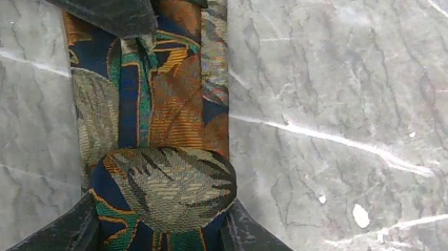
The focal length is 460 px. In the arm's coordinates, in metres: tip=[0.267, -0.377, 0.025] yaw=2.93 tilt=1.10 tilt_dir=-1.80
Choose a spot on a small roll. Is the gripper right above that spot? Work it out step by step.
Small roll: pixel (170, 188)
Spot straight below the gripper: (170, 190)
Gap right in the image ≈ 0.000 m
Gap up in the image ≈ -0.002 m
Image right, in the arm's axes = (cos(yaw), sin(yaw)) = (cos(2.93), sin(2.93)) = (-0.978, 0.210)
Image up, in the arm's axes = (-sin(yaw), cos(yaw)) = (-0.210, -0.978)
Move = gap right * image right + gap up * image up = 0.000 * (-0.978, 0.210) + (-0.002) * (-0.210, -0.978) = (0.000, 0.002) m
New position = tip + move = (0.267, -0.377) + (0.000, 0.002) = (0.267, -0.375) m
Distance to move = sqrt(0.000^2 + 0.002^2) = 0.002 m
Lined up (within 0.02 m)? 0.002 < 0.02, so yes
